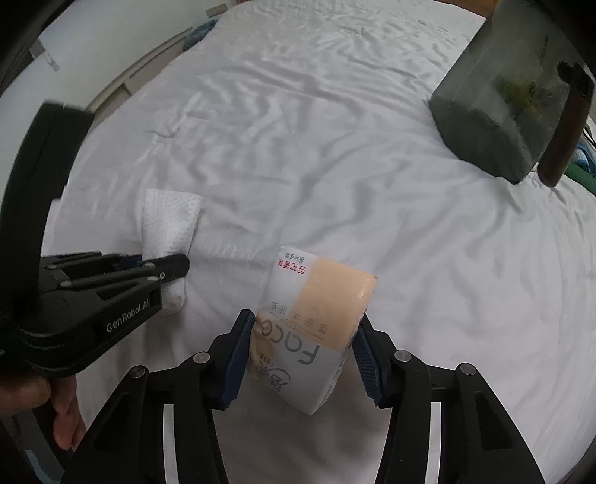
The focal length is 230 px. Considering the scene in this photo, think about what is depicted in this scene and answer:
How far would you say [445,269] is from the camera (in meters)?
0.10

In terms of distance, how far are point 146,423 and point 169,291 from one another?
0.09 meters

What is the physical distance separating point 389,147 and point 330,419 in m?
0.17

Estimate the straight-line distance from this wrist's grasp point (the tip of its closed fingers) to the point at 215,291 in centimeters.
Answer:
5.4

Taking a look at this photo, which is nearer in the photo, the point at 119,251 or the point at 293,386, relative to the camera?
the point at 293,386

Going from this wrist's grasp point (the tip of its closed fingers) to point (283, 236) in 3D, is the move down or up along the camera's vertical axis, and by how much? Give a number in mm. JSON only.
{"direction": "up", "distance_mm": 46}

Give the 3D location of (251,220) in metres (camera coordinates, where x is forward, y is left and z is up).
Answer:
(0.136, 0.029, 0.020)

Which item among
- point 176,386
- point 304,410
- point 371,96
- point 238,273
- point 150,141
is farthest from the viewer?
point 150,141

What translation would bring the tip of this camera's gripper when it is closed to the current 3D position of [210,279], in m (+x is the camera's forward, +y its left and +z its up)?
(0.004, 0.056, 0.021)

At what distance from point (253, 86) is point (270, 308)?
241 millimetres

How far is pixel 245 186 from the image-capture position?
147mm

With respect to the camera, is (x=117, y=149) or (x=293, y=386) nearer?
(x=293, y=386)

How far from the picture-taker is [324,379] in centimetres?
8.6

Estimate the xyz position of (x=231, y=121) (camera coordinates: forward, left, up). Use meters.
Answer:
(0.182, 0.064, 0.123)

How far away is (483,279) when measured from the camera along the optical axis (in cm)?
9.7

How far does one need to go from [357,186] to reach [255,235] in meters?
0.07

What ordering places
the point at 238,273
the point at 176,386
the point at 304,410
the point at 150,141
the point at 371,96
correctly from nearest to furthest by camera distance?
1. the point at 176,386
2. the point at 304,410
3. the point at 238,273
4. the point at 371,96
5. the point at 150,141

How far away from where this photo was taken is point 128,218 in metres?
0.16

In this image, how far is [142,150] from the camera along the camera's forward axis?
0.20 metres

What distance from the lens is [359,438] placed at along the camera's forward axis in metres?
0.08

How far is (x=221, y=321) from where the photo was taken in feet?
0.40

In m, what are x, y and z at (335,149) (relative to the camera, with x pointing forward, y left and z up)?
(0.148, -0.024, 0.073)

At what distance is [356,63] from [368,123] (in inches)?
5.05

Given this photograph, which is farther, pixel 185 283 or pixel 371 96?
pixel 371 96

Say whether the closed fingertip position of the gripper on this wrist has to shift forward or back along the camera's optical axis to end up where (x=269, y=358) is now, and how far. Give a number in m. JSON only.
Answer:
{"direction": "back", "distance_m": 0.035}

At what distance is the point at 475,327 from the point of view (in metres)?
0.09

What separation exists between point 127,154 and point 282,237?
24.7cm
